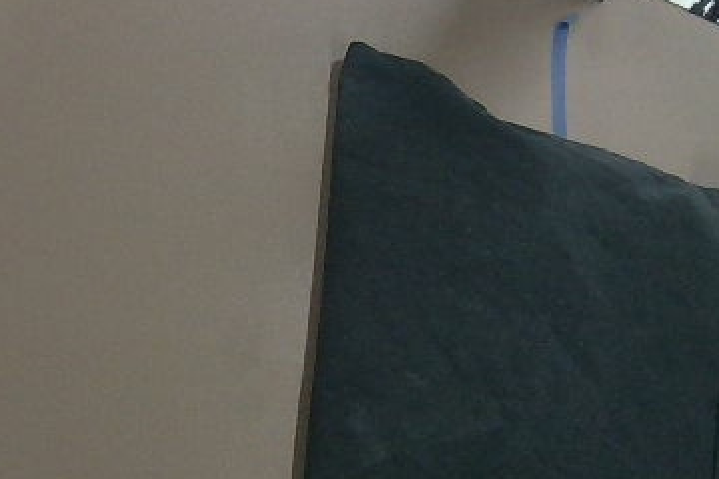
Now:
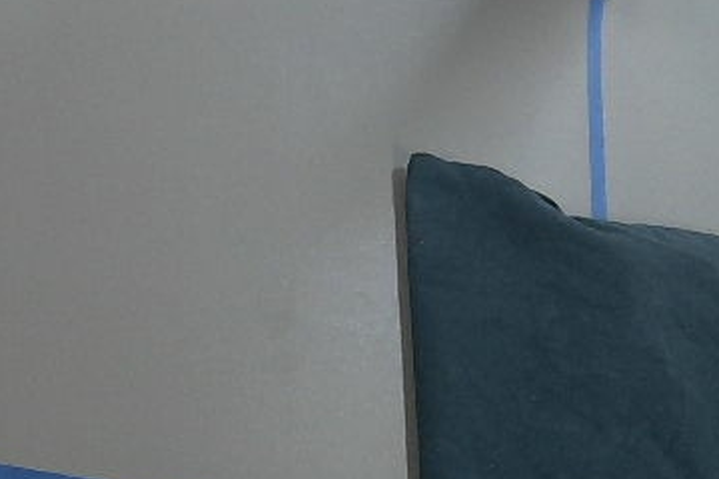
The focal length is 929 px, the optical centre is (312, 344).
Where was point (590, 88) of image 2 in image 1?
[554, 119]
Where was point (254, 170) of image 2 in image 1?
[218, 208]
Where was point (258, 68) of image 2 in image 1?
[223, 105]
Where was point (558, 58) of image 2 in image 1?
[522, 89]
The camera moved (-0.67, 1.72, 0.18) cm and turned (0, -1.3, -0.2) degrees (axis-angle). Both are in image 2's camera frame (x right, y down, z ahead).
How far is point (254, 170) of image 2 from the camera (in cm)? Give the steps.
In image 1: (218, 208)
Lens distortion: small
With the camera's turn undone = (218, 208) rotated by (0, 1.3, 0.2) degrees = (240, 208)
Disparity in y = 208 - 170 = 38 px
Pixels from centre = 208 - 344 = -136 px
Depth = (focal length * move down - pixels from centre * move ahead) / disparity = (929 * 1.72 - (-136) * 0.18) / 38 = (1597.88 - (-24.48)) / 38 = 1622.36 / 38 = 42.7 cm
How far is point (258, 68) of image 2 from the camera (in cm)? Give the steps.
In image 1: (223, 105)
Lens distortion: small
With the camera's turn undone = (223, 105) rotated by (0, 1.3, 0.2) degrees = (245, 105)
Disparity in y = 105 - 68 = 37 px
Pixels from centre = 105 - 344 = -239 px
Depth = (focal length * move down - pixels from centre * move ahead) / disparity = (929 * 1.72 - (-239) * 0.18) / 37 = (1597.88 - (-43.02)) / 37 = 1640.9 / 37 = 44.3 cm
